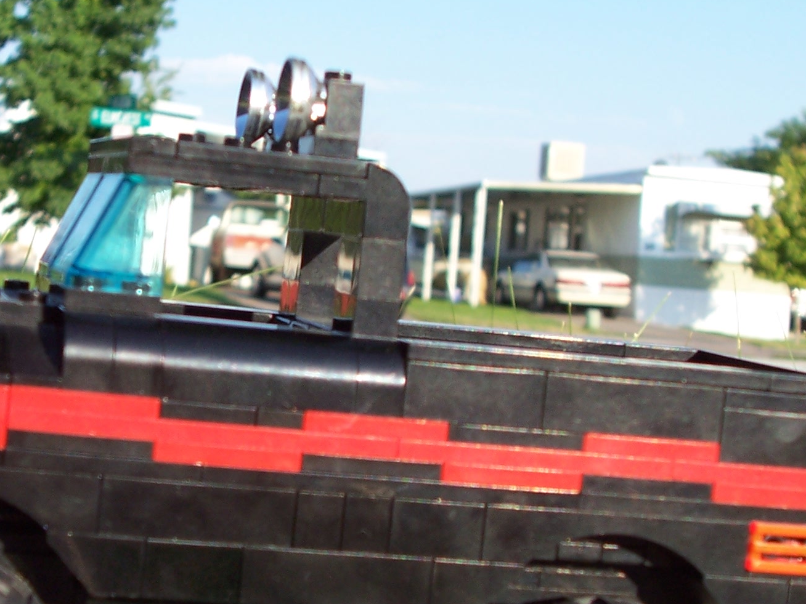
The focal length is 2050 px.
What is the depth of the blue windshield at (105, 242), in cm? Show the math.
Edges: (40, 259), (163, 259)
Real size ≈ 2.1 cm
Size in pixels = 163 − 40 = 123 px
Distance from the camera = focal length × real size ÷ size in pixels = 2050 × 2.1 ÷ 123 = 35.0 cm
